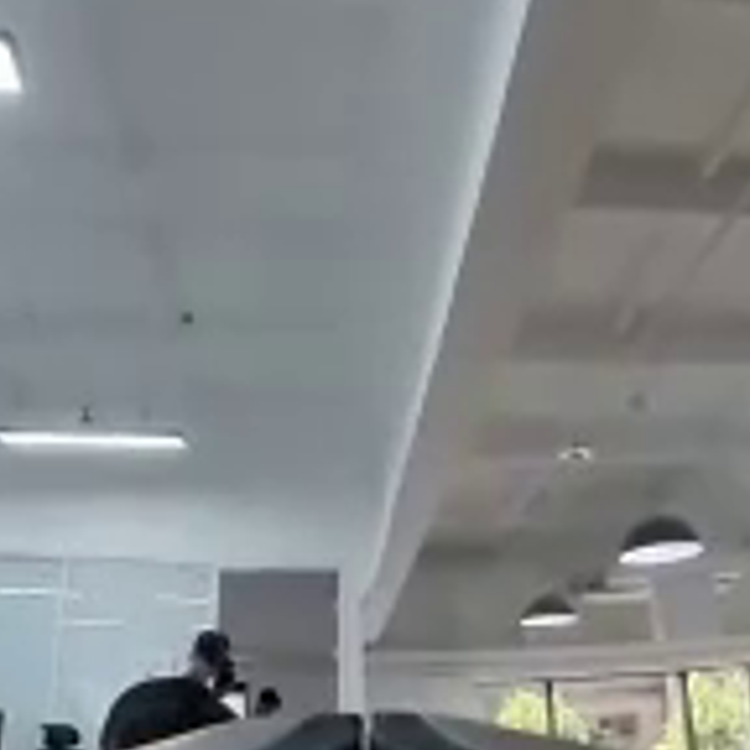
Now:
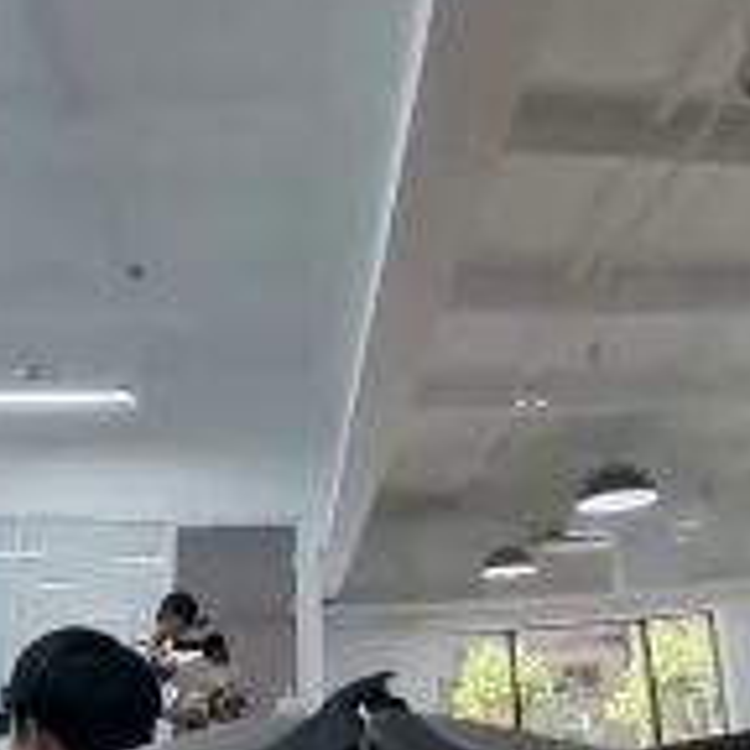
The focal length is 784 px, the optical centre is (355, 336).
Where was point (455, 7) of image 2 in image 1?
[529, 91]
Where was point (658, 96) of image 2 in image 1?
[707, 152]
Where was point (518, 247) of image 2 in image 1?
[565, 299]
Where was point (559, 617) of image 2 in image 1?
[598, 667]
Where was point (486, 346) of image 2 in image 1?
[532, 396]
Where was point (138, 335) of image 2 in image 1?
[188, 381]
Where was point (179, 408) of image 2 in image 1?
[228, 453]
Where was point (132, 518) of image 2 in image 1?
[176, 559]
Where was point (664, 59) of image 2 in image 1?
[712, 118]
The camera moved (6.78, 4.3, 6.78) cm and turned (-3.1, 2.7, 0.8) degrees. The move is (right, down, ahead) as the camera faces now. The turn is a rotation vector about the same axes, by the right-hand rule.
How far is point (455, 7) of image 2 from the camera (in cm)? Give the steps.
Same point in image 1: (529, 91)
Lens distortion: too large to triangulate
Depth ≈ 125.8 cm
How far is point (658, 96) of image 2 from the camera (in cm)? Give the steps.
Same point in image 1: (707, 152)
Lens distortion: too large to triangulate
Depth ≈ 377.5 cm
